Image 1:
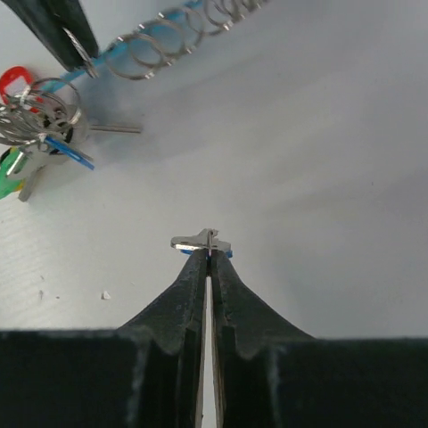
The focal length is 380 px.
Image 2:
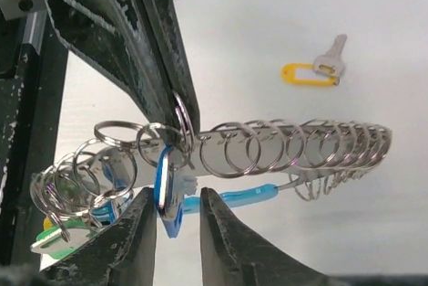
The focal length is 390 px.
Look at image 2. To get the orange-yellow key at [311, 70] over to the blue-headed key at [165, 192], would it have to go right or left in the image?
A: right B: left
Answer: B: left
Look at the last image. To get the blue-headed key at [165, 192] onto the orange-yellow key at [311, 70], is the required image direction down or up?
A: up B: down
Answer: A: up
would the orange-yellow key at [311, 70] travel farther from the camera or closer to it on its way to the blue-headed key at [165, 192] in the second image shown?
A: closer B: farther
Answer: A: closer
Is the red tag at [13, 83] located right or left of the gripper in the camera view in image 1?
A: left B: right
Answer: A: left
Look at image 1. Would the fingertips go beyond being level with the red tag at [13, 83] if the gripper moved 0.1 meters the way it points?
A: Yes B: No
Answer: B: No
